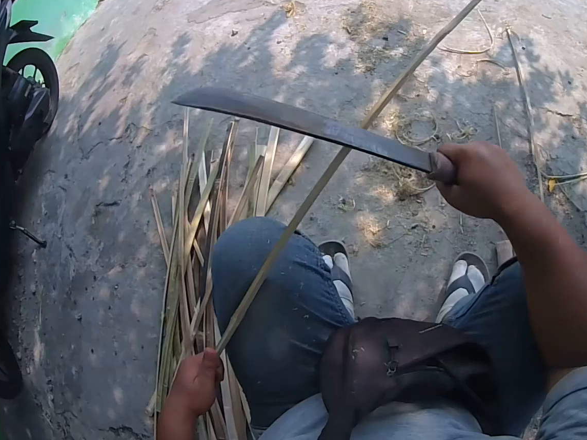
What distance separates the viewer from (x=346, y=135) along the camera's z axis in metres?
0.32

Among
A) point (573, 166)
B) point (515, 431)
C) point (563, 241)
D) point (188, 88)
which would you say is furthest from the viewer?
point (188, 88)

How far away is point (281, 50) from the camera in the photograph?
1026 mm

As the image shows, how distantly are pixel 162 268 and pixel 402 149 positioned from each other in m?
0.75

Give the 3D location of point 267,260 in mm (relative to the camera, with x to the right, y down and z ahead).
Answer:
(-30, 46, 361)

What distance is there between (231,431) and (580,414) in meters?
0.77

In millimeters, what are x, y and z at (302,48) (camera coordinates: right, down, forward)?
(7, -610, 1010)

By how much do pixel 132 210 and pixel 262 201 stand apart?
0.45m

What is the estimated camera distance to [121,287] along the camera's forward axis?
2.735 ft

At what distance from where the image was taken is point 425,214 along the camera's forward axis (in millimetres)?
769

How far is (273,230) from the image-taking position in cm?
40.7

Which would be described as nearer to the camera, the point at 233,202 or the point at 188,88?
the point at 233,202

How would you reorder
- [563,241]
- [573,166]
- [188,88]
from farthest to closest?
[188,88], [573,166], [563,241]

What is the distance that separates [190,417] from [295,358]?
17.8cm

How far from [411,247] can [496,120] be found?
490 mm

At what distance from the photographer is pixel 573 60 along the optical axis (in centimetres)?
76.6

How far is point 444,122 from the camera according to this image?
0.82 m

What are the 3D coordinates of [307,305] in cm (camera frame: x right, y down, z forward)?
(1.5, 10.8, 39.1)

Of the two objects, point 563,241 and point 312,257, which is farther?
point 312,257

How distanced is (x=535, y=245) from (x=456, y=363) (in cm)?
16.0

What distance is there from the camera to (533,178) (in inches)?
28.21

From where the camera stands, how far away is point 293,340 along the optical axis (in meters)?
0.38

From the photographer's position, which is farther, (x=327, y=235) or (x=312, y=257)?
(x=327, y=235)
